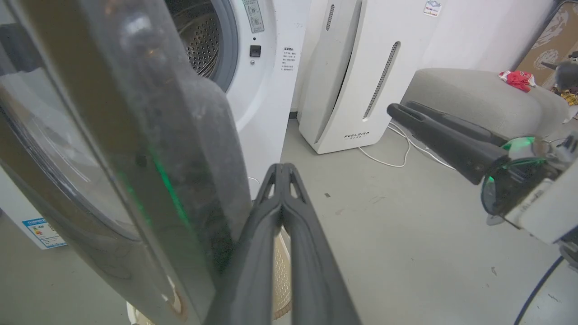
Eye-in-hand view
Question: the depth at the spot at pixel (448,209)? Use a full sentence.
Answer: Seen from the camera, the spot at pixel (448,209) lies at a depth of 0.868 meters.

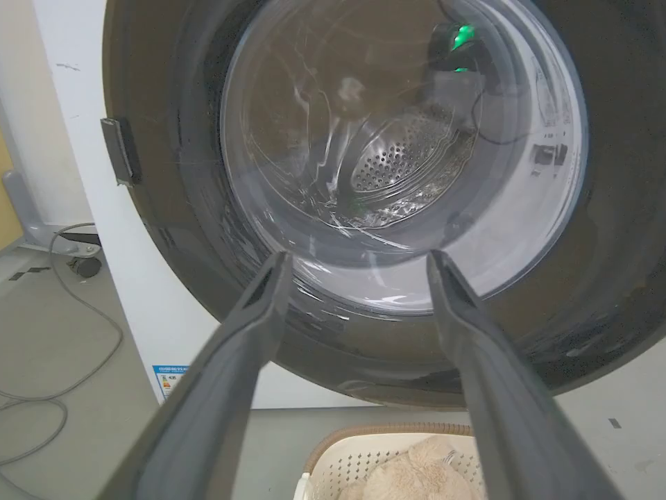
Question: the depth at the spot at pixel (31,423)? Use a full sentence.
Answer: Seen from the camera, the spot at pixel (31,423) lies at a depth of 0.592 meters.

